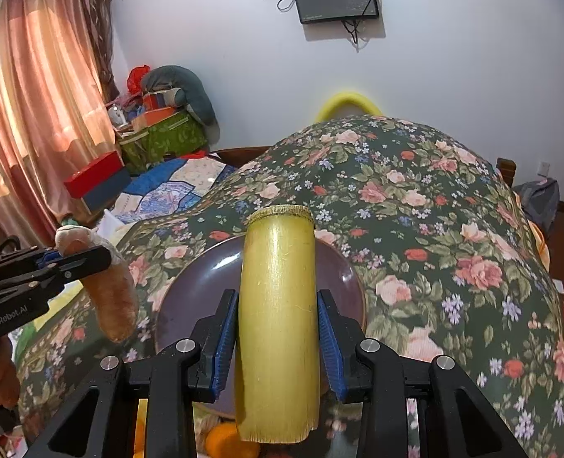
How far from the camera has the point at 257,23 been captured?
108.3 cm

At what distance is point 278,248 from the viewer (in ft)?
0.364

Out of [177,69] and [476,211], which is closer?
[476,211]

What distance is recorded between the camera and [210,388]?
0.063 meters

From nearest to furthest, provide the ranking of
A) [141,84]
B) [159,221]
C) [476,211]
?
[476,211] < [159,221] < [141,84]

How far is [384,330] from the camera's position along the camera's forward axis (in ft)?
0.616

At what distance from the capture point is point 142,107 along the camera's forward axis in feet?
4.502

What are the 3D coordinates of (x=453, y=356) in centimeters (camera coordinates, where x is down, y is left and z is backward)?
(10.2, -14.0, -15.5)

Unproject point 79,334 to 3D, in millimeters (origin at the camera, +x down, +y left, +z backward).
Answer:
(127, 245, -219)

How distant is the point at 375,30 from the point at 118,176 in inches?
55.05

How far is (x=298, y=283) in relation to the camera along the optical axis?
104 mm

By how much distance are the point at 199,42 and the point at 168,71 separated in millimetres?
272

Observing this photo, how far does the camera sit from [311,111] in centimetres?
135.3

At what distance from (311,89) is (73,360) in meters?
1.466

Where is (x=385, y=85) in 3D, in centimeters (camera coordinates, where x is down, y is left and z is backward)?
(-73.5, -53.2, -109.3)

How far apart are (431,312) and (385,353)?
0.510 ft

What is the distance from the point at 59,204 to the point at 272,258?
71.39 inches

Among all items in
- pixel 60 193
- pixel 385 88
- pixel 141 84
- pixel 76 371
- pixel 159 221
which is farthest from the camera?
pixel 141 84

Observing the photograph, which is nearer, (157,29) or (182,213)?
(182,213)

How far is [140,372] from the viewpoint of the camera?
0.206 feet

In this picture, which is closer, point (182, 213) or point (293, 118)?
point (182, 213)

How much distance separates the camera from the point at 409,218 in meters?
0.327

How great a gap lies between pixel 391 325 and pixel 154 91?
1810 millimetres
